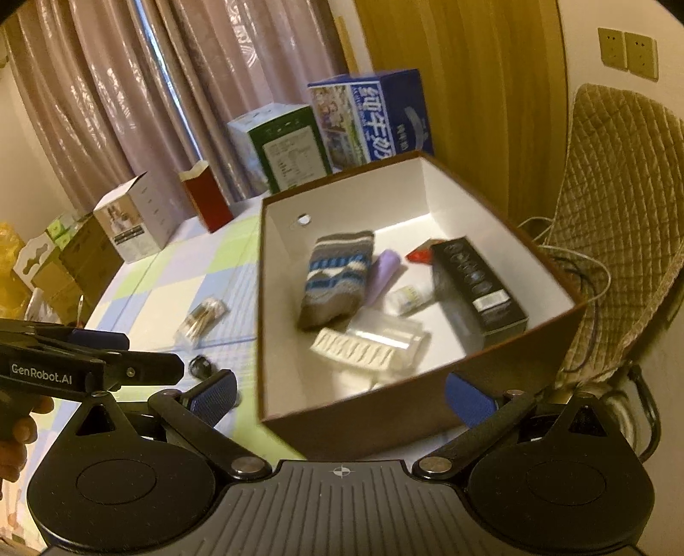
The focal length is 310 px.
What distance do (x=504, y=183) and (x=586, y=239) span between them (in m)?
0.263

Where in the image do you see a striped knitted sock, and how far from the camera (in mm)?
[338, 278], 382 mm

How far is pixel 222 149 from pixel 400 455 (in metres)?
1.553

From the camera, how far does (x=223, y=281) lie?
535mm

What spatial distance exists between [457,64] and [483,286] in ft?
1.886

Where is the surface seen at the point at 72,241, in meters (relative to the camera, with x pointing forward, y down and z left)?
(1.008, -0.239, 1.166)

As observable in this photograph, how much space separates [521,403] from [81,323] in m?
1.491

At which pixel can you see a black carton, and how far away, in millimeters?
[479, 287], 268 millimeters

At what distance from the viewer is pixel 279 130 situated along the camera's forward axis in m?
0.495

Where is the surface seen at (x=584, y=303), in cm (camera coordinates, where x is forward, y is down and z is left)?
(17.8, 0.5, -17.2)

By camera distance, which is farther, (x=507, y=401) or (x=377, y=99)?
(x=377, y=99)

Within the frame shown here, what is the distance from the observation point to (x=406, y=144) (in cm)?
50.7

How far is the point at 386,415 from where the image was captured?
21.3cm

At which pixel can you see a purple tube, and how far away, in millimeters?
(383, 274), 403 millimeters

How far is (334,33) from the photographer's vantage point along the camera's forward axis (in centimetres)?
104.0

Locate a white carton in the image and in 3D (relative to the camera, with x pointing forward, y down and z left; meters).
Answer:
[133, 218], at (0.634, -0.186, 0.497)

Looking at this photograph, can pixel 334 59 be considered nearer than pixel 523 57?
No

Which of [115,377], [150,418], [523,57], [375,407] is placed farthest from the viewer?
[523,57]

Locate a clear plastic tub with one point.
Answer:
(385, 334)

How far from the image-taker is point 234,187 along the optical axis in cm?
152.9

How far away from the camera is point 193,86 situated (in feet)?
3.710

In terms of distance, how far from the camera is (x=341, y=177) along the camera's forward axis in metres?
0.438
